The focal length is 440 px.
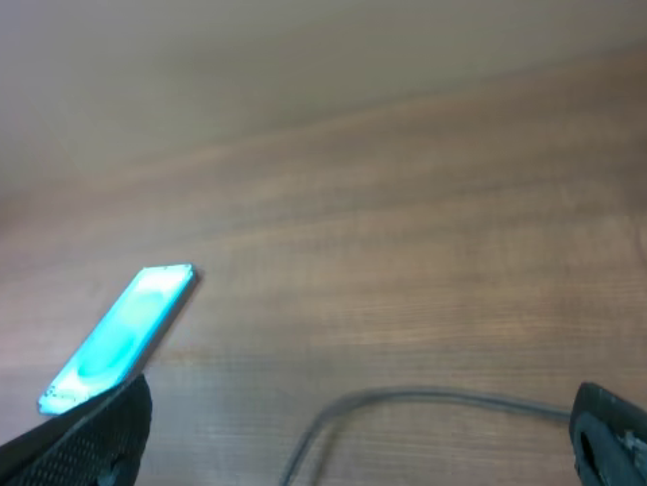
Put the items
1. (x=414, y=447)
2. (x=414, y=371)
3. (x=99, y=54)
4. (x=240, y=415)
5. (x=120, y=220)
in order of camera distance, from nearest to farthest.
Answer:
(x=414, y=447) < (x=414, y=371) < (x=240, y=415) < (x=120, y=220) < (x=99, y=54)

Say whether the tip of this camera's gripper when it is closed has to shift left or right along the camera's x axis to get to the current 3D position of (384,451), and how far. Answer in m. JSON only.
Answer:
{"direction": "right", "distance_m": 0.024}

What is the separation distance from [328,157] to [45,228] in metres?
0.43

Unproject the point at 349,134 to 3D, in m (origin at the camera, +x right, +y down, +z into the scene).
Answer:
(0.034, -0.134, 0.539)

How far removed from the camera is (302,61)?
0.56m

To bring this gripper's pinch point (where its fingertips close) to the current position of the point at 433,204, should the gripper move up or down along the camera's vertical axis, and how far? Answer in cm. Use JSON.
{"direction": "up", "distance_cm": 6.8}

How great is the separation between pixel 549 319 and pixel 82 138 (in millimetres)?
725

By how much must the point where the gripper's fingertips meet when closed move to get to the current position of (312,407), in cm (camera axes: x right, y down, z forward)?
(-1.4, 6.2, 16.5)

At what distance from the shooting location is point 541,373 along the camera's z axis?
0.730 ft

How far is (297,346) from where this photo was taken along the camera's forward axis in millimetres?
301

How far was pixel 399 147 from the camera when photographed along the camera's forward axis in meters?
0.47

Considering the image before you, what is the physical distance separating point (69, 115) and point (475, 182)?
2.047ft

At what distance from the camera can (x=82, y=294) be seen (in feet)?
1.51

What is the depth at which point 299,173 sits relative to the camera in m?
0.50

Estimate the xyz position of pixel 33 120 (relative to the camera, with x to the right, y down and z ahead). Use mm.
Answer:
(-447, -189, 712)

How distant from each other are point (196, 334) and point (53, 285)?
246 mm

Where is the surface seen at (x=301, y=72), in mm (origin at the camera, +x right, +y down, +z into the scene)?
(-27, -222, 573)

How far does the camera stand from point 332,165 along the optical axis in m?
0.49

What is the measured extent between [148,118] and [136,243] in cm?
25.0

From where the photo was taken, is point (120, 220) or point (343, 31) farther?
point (120, 220)

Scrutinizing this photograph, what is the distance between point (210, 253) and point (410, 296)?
0.715 ft

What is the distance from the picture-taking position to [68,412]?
78 millimetres

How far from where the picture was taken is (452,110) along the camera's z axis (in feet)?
1.63

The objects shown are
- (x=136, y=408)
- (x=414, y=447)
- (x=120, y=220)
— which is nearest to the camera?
(x=136, y=408)

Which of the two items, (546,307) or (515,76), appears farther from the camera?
(515,76)

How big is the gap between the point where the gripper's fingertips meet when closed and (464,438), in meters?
0.15

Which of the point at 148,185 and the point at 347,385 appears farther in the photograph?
the point at 148,185
